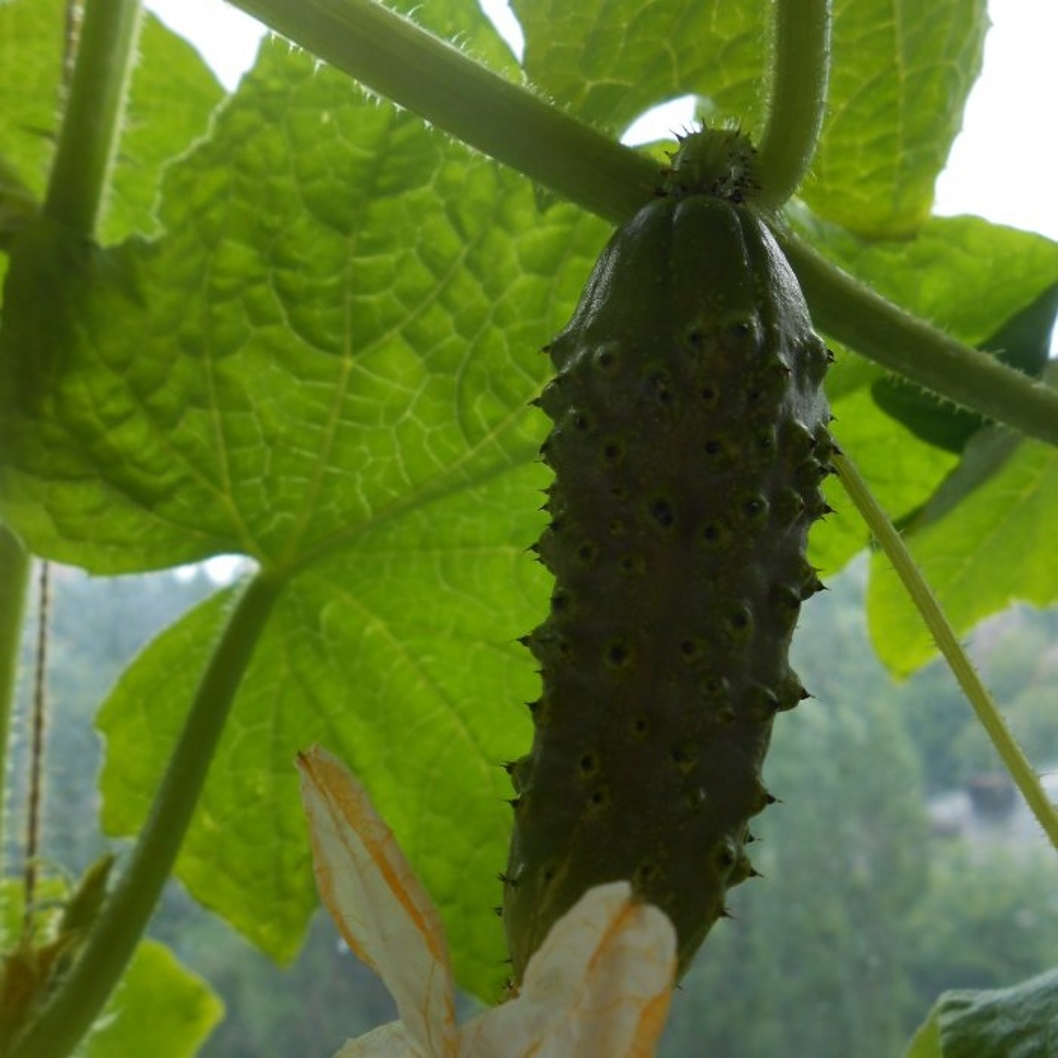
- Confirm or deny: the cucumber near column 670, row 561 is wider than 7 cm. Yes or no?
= no
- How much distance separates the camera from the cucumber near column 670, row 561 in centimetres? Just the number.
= 24.3
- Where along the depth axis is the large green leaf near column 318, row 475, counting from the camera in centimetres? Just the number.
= 33.4
